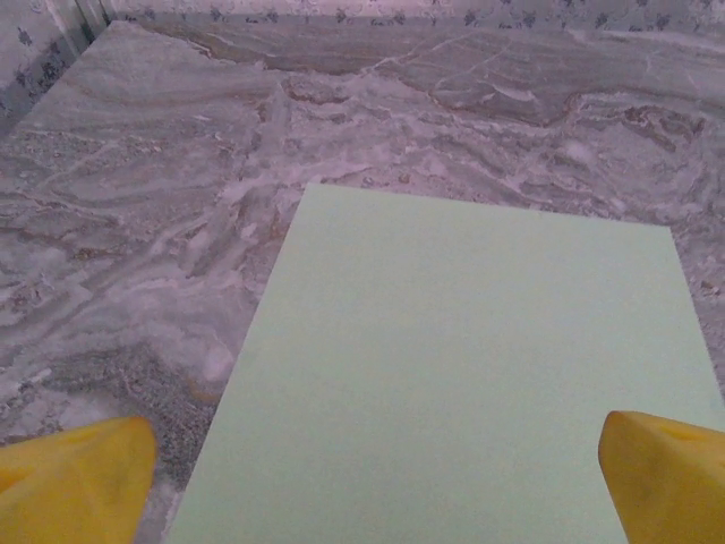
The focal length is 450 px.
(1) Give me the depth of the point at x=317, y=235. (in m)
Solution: 0.233 m
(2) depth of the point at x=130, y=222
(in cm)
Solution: 23.9 cm
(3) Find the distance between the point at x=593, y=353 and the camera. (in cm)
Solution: 19.0 cm
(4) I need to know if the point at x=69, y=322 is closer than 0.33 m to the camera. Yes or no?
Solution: yes
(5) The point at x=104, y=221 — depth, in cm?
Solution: 23.9 cm
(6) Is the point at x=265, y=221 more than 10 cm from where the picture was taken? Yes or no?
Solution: yes
